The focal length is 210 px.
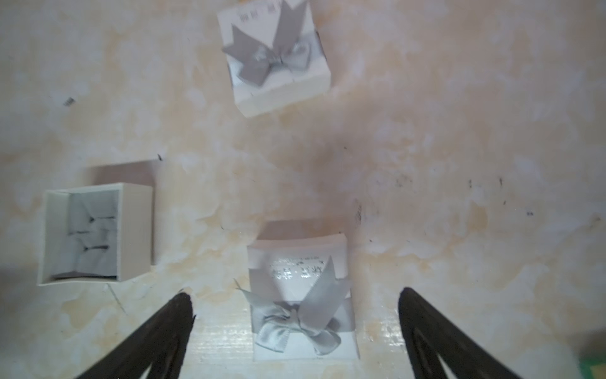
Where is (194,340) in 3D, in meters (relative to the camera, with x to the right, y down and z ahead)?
(-0.089, 0.130, 0.187)

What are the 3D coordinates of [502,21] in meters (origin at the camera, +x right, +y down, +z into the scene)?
(0.181, -0.130, 0.184)

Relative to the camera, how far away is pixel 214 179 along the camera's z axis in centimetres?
20.2

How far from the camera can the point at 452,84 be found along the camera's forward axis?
184mm

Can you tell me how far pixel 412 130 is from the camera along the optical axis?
18.4cm

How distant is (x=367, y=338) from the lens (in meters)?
0.170

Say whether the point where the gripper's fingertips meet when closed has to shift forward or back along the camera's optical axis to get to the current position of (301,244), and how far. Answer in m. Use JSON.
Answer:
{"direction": "forward", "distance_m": 0.070}

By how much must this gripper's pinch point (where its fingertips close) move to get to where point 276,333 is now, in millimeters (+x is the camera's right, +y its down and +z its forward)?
(-14, 49, 55)

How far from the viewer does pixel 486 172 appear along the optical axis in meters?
0.172

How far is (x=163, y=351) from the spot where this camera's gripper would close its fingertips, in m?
0.052

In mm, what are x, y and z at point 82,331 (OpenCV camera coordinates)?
(-202, 132, 201)

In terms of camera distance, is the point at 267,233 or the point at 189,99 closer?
the point at 267,233

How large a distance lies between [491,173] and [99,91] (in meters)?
0.386

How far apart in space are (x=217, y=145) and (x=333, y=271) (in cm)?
14.8

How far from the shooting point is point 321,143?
0.192m

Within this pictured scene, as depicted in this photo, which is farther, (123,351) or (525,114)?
(525,114)

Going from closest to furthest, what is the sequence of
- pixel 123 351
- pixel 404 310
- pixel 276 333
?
pixel 123 351 < pixel 404 310 < pixel 276 333

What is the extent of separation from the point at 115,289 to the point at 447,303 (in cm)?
29.2

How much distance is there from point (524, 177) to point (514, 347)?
0.393ft

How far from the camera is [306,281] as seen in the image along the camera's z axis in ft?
0.505

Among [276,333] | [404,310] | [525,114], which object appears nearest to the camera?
[404,310]

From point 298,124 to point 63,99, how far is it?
0.871 ft

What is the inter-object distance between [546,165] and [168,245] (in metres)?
0.327

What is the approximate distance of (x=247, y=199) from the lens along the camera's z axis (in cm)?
19.5

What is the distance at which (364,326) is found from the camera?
17.1cm

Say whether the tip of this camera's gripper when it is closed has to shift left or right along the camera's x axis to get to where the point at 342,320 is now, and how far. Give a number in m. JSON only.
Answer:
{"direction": "right", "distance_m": 0.032}

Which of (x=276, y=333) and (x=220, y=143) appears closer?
(x=276, y=333)
